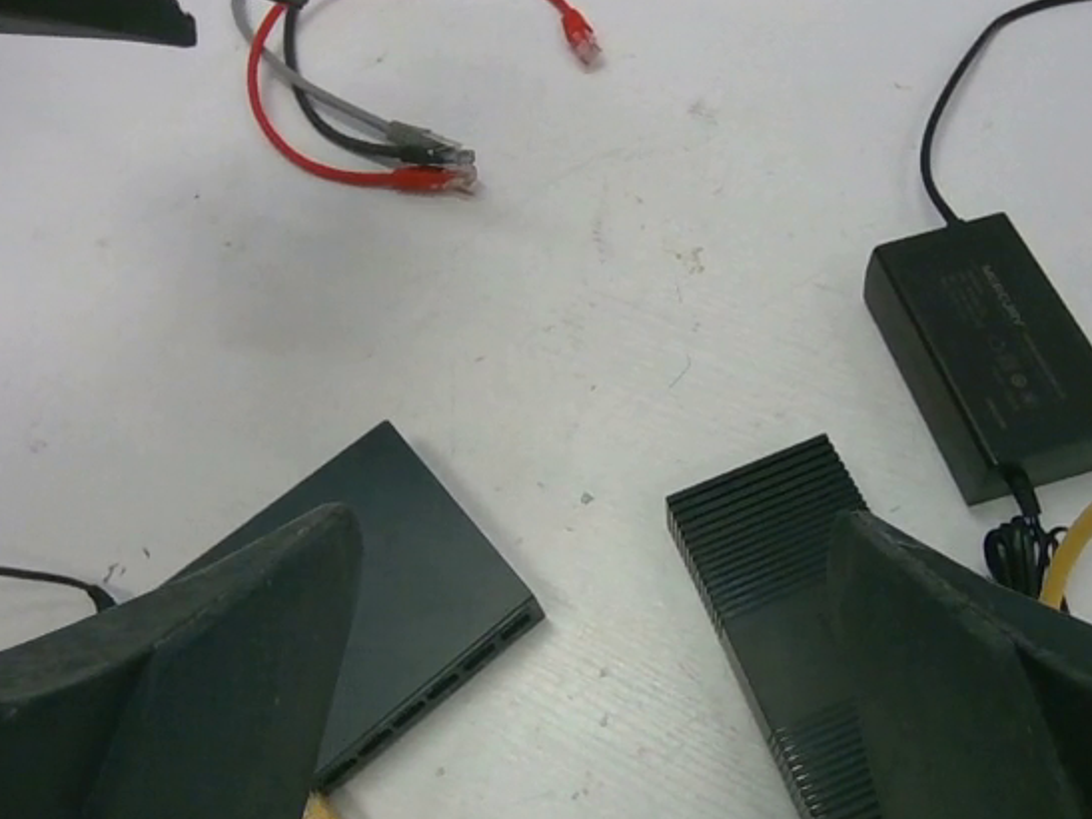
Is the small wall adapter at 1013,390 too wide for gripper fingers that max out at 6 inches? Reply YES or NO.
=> NO
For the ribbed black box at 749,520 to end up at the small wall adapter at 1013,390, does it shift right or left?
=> right
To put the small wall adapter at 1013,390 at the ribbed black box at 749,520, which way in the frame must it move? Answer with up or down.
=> down
